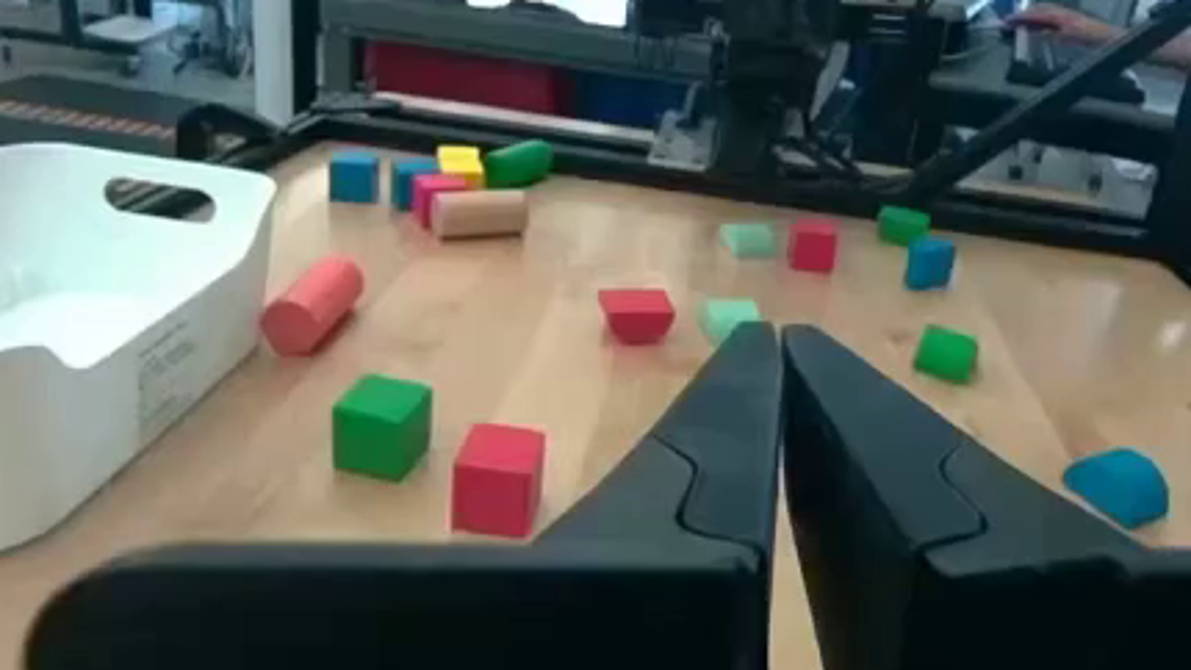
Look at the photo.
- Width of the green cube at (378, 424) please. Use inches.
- ~1.5 inches
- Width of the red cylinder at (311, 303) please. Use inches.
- ~1.4 inches
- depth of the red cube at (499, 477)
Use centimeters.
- ~33.7 centimeters
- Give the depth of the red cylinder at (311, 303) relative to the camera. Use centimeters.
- ~44.0 centimeters
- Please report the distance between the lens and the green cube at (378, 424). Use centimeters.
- ~35.9 centimeters
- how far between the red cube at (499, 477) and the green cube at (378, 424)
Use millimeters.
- ~60 millimeters
